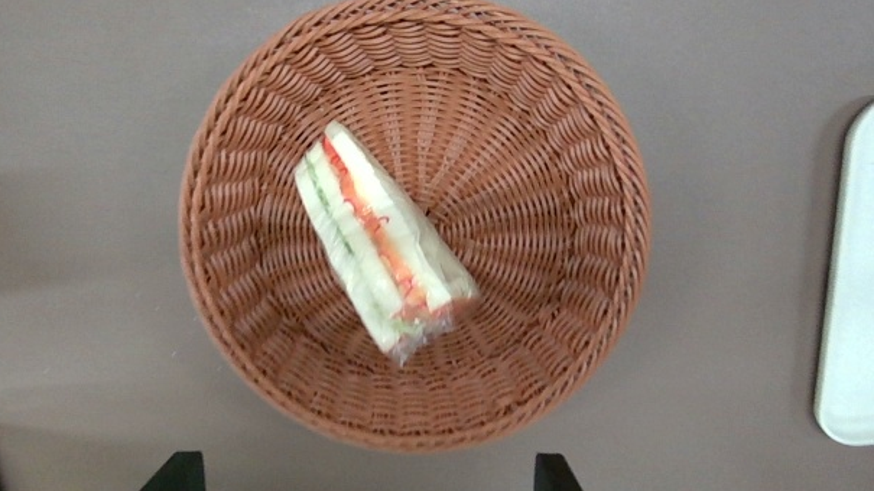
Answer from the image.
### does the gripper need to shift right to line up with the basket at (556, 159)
yes

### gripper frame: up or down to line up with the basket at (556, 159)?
up

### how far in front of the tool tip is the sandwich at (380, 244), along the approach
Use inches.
about 5.8in

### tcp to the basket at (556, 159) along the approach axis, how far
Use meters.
about 0.228m

